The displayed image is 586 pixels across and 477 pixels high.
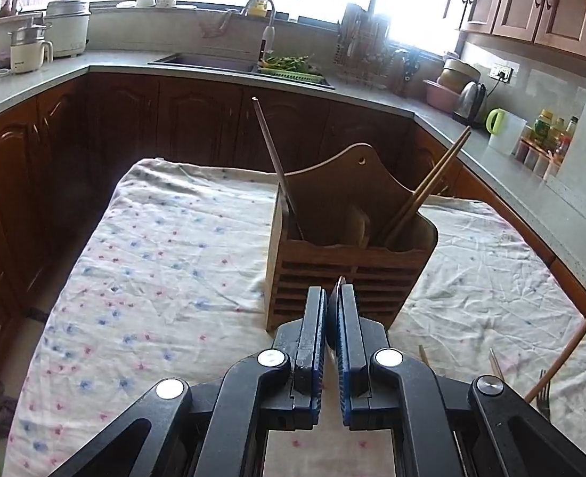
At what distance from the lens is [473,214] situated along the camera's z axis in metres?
0.638

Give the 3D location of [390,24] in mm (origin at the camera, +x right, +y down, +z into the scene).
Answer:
(485, -1105, 1393)

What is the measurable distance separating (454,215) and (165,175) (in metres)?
0.565

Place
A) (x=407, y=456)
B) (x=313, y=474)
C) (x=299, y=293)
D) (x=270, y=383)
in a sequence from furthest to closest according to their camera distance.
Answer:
(x=299, y=293) > (x=313, y=474) > (x=270, y=383) > (x=407, y=456)

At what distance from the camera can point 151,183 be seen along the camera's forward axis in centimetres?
50.4

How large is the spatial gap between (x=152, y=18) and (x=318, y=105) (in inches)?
44.34

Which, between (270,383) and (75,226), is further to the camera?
(75,226)

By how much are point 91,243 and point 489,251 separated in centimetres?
65.0

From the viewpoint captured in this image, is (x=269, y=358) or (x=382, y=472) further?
(x=382, y=472)

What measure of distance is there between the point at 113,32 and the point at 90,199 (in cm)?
96.2

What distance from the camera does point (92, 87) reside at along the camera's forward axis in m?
1.095

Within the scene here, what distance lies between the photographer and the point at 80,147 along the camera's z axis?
1.194 metres

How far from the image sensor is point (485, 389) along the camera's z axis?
0.196 feet

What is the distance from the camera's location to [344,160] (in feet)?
0.970

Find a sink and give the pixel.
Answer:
(206, 62)

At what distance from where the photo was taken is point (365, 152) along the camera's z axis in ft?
0.967

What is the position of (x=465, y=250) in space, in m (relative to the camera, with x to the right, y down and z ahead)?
(0.301, 0.026, 0.523)

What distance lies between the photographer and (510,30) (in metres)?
0.912

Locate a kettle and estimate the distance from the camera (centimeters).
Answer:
(470, 101), 127.1 centimeters
